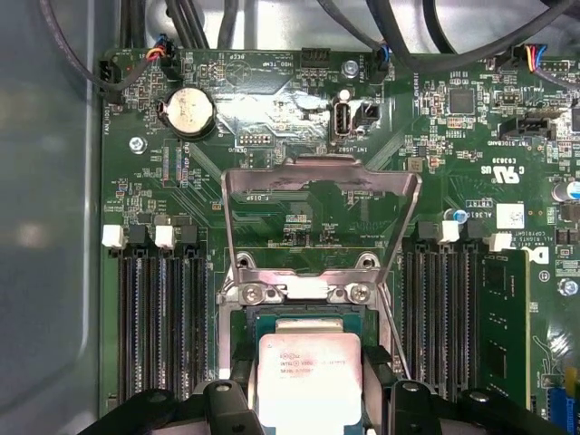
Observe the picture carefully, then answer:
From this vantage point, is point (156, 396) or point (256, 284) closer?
point (156, 396)

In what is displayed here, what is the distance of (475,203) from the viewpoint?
0.164 meters

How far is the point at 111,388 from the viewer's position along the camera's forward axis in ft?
0.508

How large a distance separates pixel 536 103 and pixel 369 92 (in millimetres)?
79

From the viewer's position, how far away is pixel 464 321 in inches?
6.24

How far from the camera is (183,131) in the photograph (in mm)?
154

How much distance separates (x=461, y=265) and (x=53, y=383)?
169 mm

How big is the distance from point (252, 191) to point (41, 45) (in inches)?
3.60

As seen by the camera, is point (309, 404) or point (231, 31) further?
point (231, 31)

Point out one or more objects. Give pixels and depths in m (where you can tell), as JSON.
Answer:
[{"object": "load plate", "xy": [323, 166]}, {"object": "open socket", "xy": [304, 288], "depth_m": 0.155}]

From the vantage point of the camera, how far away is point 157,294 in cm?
15.5

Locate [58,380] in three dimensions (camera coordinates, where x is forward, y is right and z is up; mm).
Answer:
(132, -86, -59)

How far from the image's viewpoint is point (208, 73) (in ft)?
0.527

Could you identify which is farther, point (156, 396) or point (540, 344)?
point (540, 344)

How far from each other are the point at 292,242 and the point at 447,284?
0.071m

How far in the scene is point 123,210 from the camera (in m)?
0.158

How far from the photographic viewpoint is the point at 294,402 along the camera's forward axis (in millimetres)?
144

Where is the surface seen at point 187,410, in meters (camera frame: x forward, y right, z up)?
(0.100, -0.029, -0.053)
